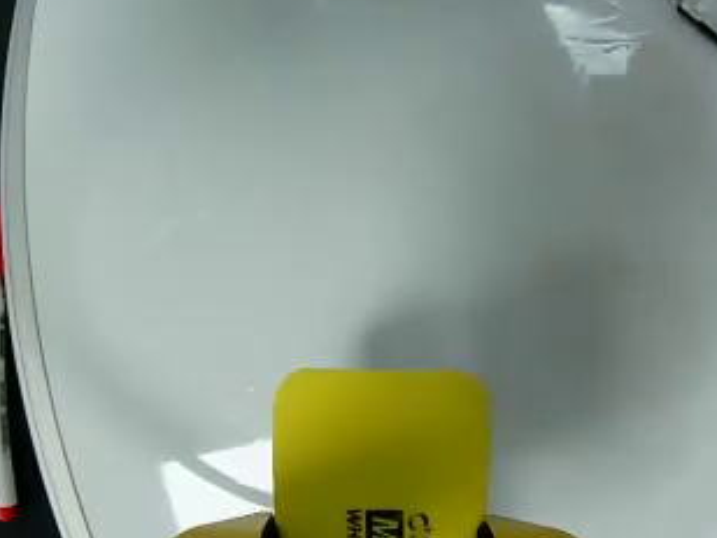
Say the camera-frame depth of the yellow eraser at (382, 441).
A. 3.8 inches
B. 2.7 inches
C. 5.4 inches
A
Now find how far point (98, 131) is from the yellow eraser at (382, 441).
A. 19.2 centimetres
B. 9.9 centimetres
A
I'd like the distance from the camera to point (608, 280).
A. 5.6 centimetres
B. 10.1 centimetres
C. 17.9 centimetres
C
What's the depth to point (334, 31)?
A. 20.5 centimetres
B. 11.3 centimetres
A
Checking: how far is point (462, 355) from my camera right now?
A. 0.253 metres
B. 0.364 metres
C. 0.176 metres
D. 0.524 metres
C
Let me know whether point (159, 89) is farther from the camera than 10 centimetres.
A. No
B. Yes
B
